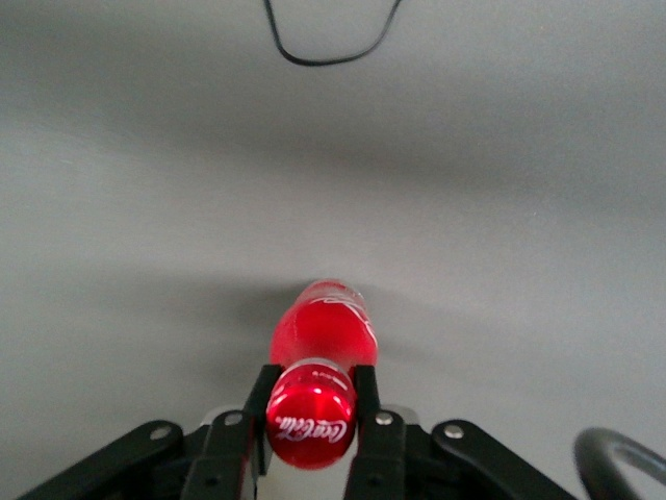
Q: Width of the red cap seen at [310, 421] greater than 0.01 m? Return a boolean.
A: true
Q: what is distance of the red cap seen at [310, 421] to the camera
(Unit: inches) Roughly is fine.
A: 4 in
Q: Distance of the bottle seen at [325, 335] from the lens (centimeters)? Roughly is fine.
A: 16 cm
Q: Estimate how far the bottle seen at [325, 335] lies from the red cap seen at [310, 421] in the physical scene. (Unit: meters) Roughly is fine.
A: 0.05 m
